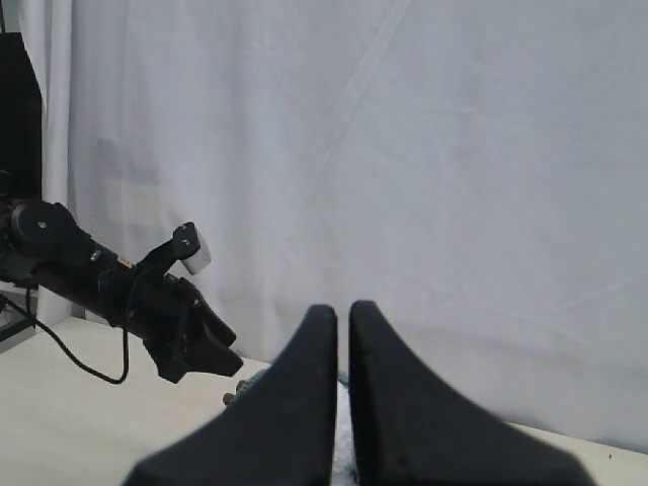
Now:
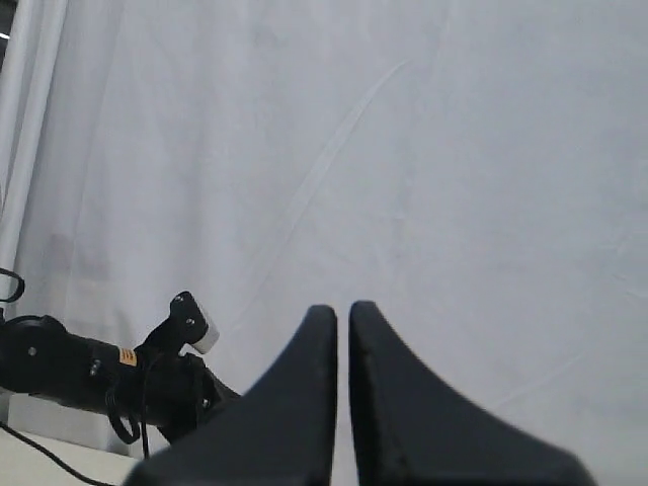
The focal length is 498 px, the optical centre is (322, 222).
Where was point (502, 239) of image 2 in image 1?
[585, 132]
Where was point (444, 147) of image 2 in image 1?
[522, 22]
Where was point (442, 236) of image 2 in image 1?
[514, 130]
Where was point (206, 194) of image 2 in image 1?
[248, 92]
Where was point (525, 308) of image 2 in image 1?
[606, 209]
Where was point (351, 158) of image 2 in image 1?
[409, 42]
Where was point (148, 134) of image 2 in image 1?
[181, 25]
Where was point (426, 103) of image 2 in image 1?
out of view
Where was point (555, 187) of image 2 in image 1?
out of view
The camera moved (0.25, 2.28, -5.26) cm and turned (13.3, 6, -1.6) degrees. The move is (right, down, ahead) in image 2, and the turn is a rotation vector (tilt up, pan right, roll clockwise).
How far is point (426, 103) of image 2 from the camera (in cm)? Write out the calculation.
Same point in image 1: out of view, so can't triangulate
Estimated depth: about 73.5 cm
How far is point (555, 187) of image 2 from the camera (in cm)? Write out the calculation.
Same point in image 1: out of view, so can't triangulate
Estimated depth: about 69.6 cm
